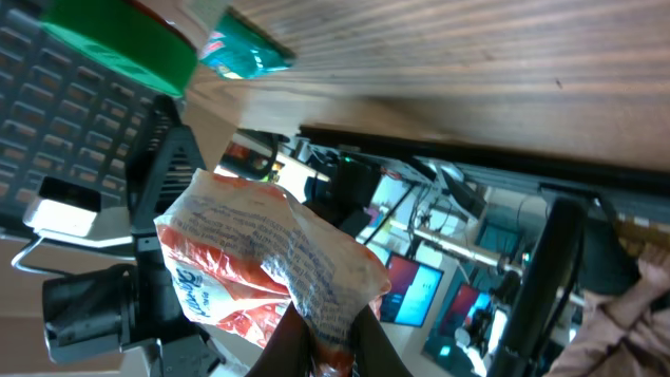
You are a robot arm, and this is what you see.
Please give distance of pixel x=103, y=150 from pixel x=119, y=51. Measure in centimetres.
I get 34.9cm.
Please give distance of pixel x=432, y=155 from pixel x=572, y=128. Measure in centimetres.
I get 14.4cm.
Please give distance of pixel x=457, y=49 from pixel x=78, y=228. Measure in centimetres.
I get 29.2cm.
